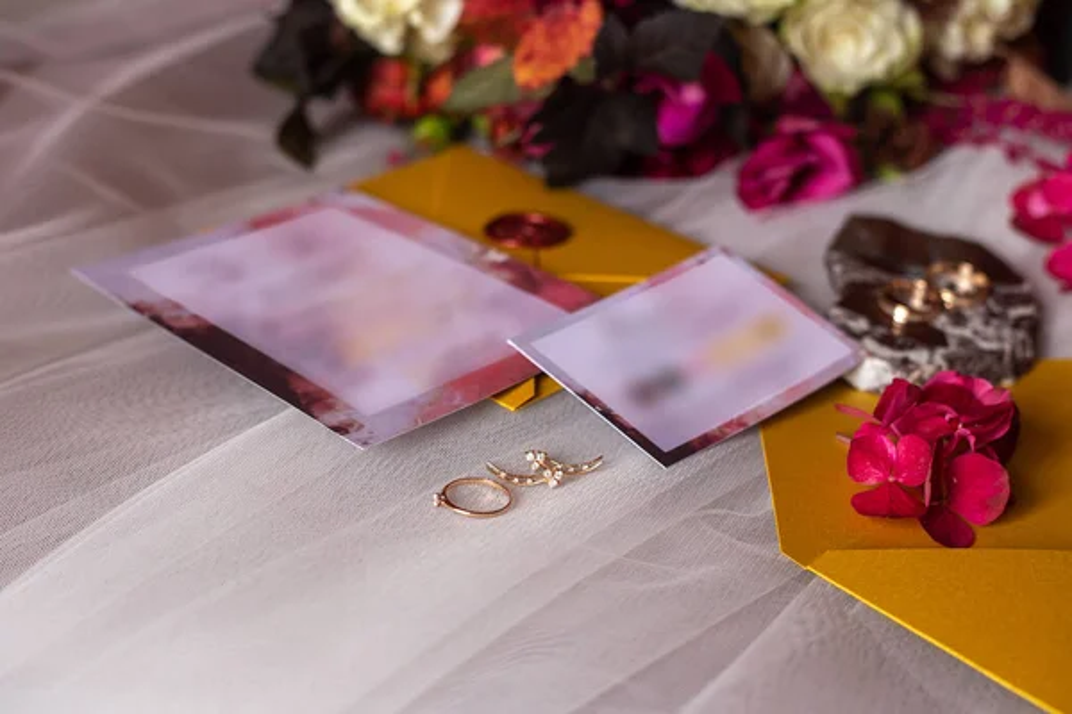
Tell me if the pink hydrangea flower seen at (937, 456) is nearer to the camera than 750 millimeters. True or false?
=> True.
What depth would a depth sensor at the camera report for the gold jewelry seen at (545, 470)? Use mm. Leave out the unit.
=> 474
What's the distance between the spot at (583, 240) and the spot at (715, 149)? Use mm. Leave out the unit.
=> 88
Estimate depth: the red wax seal seen at (527, 231). Use mm. Leave out the unit.
=> 576
